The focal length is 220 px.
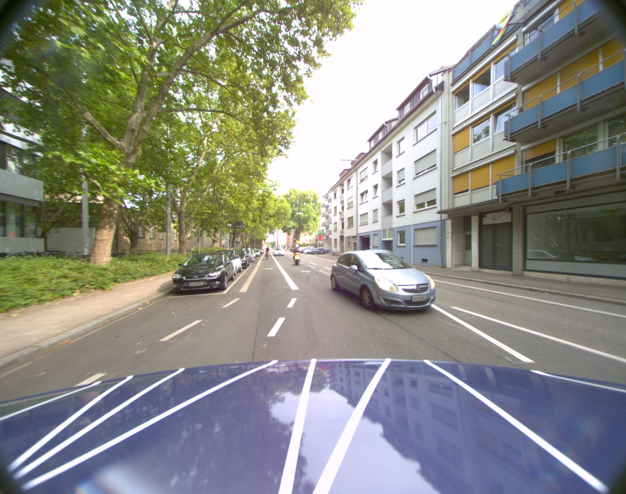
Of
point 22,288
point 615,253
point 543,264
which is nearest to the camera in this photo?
point 22,288

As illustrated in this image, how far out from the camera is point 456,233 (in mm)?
14349

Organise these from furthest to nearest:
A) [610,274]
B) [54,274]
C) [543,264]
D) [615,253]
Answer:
1. [615,253]
2. [543,264]
3. [610,274]
4. [54,274]

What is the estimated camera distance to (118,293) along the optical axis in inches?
312

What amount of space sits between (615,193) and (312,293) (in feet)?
36.5

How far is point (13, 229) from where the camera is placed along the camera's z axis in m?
17.1

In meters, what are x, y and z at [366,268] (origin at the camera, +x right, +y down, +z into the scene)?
(1.76, 0.64, 7.46)

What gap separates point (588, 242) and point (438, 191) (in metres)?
7.71

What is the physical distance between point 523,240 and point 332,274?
382 inches

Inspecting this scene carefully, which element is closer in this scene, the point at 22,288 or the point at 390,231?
the point at 22,288

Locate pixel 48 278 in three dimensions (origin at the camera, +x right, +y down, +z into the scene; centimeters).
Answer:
(-766, 84, 633)

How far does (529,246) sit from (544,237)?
105 cm

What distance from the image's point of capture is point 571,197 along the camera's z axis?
8675mm

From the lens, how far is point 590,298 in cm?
694

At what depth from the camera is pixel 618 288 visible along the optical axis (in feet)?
24.9

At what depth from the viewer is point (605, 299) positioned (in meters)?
6.74

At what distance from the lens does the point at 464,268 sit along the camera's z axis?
13808 mm

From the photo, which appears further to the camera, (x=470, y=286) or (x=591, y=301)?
(x=470, y=286)

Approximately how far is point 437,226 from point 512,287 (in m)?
7.49

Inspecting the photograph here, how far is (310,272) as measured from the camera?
14.3m

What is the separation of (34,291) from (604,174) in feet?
55.2

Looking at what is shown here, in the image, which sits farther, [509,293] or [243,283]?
[243,283]

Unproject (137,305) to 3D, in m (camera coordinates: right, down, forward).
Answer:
(-5.23, 1.67, 6.50)
